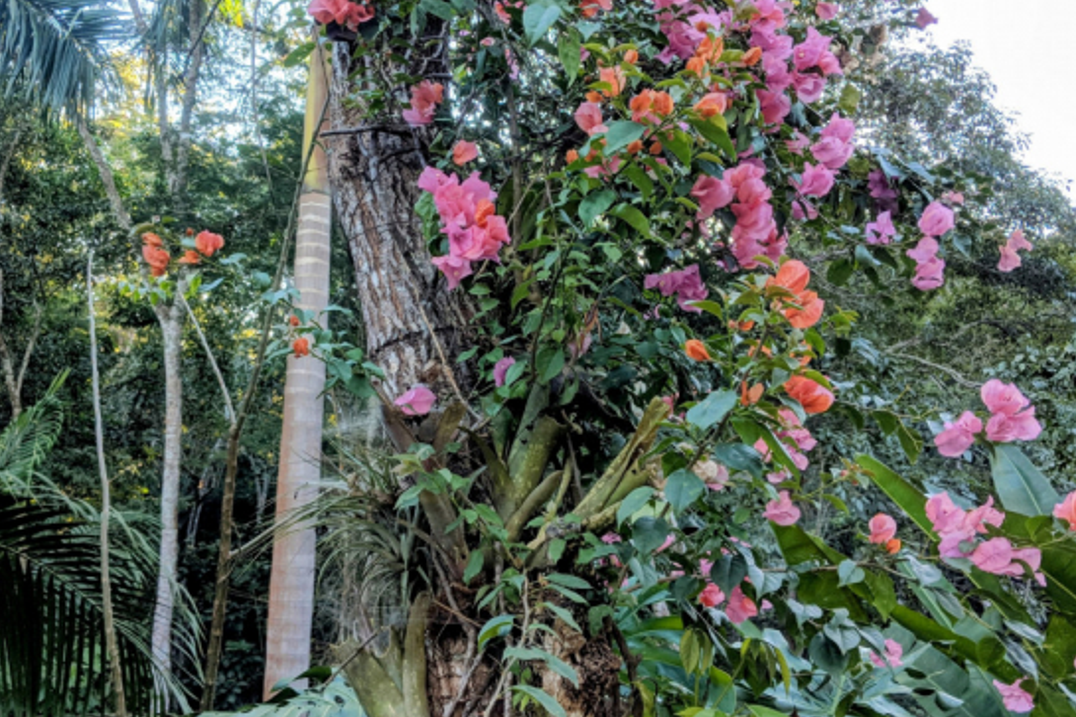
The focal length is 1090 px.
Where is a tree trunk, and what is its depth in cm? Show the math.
Location: (303, 431)
Endpoints: (285, 680), (320, 52)
Size in the image = √((320 − 285)² + (680 − 52)²) = 629 px
True size ≈ 273.7 cm
Distance = focal length × true size ÷ size in the image = 1090 × 273.7 ÷ 629 = 474.3 cm
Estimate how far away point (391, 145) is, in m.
2.421
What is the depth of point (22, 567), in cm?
278.2
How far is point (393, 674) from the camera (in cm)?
198.4
